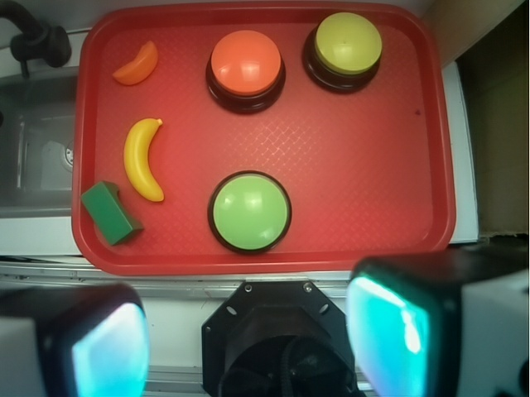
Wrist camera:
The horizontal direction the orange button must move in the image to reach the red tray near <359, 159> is right.
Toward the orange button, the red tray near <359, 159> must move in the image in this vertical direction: up.
